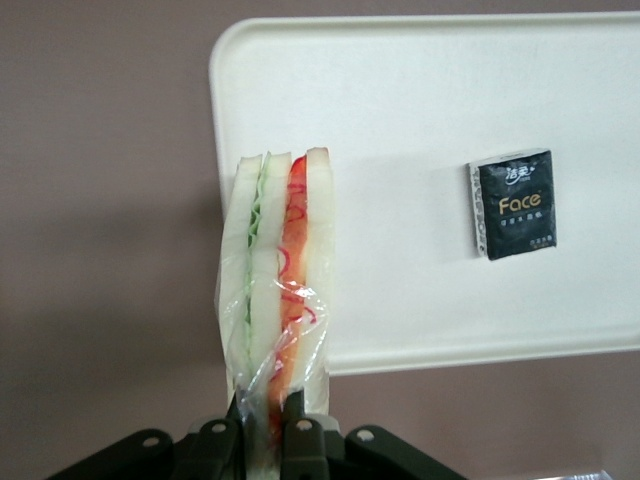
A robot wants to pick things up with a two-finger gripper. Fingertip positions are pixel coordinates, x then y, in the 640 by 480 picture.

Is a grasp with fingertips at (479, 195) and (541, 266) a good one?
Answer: No

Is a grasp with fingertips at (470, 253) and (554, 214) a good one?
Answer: Yes

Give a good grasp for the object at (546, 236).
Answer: [[462, 214], [555, 192]]

